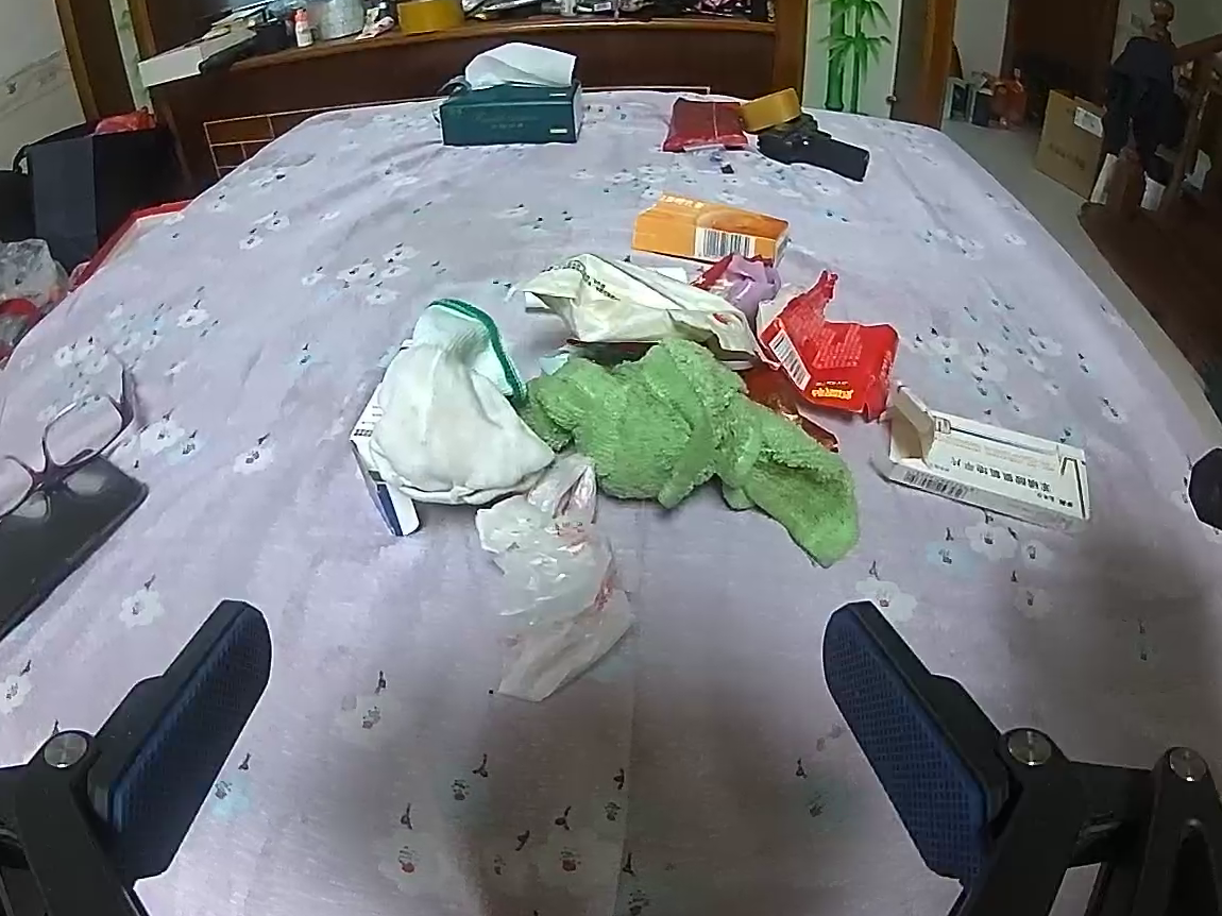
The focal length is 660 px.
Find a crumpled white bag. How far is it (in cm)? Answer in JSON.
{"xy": [639, 306], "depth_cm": 29.4}
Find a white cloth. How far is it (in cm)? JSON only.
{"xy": [453, 418], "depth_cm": 23.5}
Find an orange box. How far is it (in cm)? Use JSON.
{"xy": [708, 232], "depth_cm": 42.8}
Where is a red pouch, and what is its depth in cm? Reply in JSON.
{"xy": [702, 125], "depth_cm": 63.2}
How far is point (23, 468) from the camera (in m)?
0.319
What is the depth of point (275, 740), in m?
0.202
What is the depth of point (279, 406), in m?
0.352
